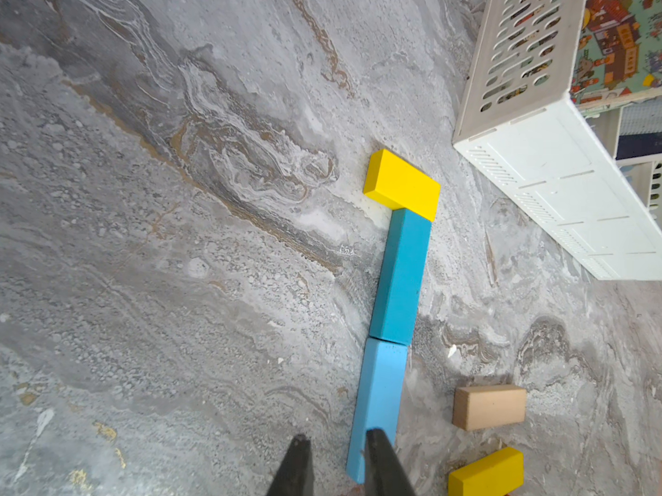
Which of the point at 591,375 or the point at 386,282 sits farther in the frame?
the point at 591,375

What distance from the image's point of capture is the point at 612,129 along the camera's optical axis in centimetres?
25.0

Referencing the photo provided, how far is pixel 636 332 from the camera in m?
0.48

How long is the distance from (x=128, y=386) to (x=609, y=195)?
0.37 meters

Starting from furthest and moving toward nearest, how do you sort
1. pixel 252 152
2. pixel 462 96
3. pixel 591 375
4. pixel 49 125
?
pixel 591 375 > pixel 462 96 > pixel 252 152 > pixel 49 125

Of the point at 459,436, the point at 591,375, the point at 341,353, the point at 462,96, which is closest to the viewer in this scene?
the point at 341,353

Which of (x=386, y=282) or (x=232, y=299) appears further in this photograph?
(x=386, y=282)

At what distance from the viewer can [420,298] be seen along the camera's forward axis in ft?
0.83

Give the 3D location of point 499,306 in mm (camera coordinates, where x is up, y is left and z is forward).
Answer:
(-54, -165, 305)

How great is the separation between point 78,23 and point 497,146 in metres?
0.28

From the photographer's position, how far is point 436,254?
264mm

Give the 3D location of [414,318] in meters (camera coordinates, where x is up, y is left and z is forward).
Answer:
(-0.048, -0.060, 0.227)

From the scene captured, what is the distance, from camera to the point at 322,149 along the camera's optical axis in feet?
0.70

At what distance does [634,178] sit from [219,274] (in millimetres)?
373

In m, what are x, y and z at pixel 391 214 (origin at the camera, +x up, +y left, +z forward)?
(0.023, -0.045, 0.241)

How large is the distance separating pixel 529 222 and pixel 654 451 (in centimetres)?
51.1

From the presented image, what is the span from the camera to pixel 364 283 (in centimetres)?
22.6

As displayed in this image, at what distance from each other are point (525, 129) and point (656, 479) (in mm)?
670

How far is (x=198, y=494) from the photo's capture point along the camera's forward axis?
6.44 inches

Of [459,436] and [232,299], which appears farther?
[459,436]

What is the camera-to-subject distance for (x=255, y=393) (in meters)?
0.18

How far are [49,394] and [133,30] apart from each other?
0.16m

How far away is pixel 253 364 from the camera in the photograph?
0.18m
